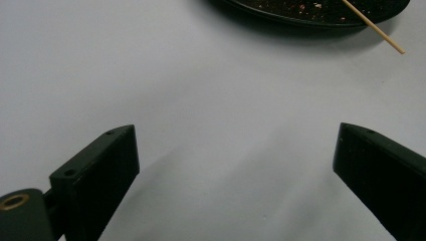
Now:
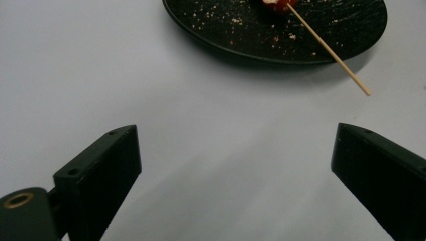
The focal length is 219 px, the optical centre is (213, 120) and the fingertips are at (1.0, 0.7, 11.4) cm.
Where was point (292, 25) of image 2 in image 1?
out of view
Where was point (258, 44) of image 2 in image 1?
[285, 9]
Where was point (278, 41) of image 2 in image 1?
[305, 9]
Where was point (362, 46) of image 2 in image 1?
[389, 13]
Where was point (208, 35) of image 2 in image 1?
out of view
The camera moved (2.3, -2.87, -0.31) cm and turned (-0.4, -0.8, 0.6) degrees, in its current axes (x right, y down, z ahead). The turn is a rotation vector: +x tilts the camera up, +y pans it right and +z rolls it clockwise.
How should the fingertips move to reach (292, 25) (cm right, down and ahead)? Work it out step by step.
Same point in image 1: out of view, so can't triangulate
Estimated depth: about 19.9 cm
Right of the camera: about 7.3 cm
Down from the camera: about -8.8 cm
Offset = (right, down, depth) - fingertips = (7.3, -8.8, 19.9) - (1.0, 0.7, 11.4) = (6.3, -9.5, 8.5) cm
Would the fingertips close on that exact spot? no
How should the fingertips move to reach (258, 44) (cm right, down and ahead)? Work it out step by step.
Same point in image 1: (285, 9)
Lens distortion: small
Corrected for the turn = (285, 9) rotated by (0.4, 0.8, -0.6) degrees = (287, 6)
Disparity in y = 6 - 44 = -38 px
Pixels from centre = 6 - 120 = -114 px
Depth = (focal length * move down - pixels from centre * move ahead) / disparity = (219 * (-2.87) - (-114) * (-0.31)) / (-38) = (-628.53 - 35.34) / (-38) = -663.87 / (-38) = 17.5 cm
Right of the camera = (x - centre x) * depth / focal length = (258 - 213) * 17.5 / 219 = 3.6 cm
Down from the camera = (y - centre y) * depth / focal length = (44 - 120) * 17.5 / 219 = -6.1 cm
Offset = (right, down, depth) - fingertips = (3.6, -6.1, 17.5) - (1.0, 0.7, 11.4) = (2.6, -6.8, 6.1) cm
Would the fingertips close on that exact spot? no
